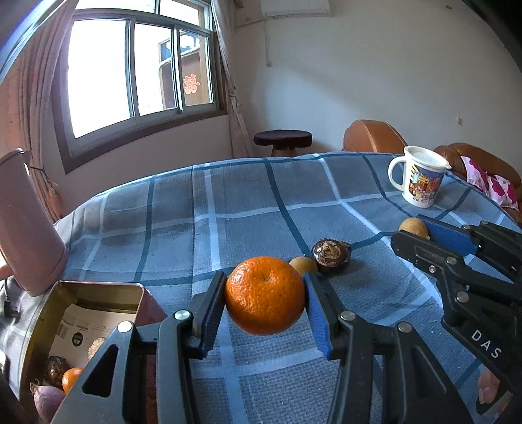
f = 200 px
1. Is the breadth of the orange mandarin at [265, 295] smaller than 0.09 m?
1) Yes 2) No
1
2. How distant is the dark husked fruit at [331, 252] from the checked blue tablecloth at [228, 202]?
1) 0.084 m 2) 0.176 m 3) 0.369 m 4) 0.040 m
2
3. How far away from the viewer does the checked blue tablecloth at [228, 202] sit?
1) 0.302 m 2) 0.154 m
1
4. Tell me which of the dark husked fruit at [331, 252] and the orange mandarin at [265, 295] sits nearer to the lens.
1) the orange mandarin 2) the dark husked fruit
1
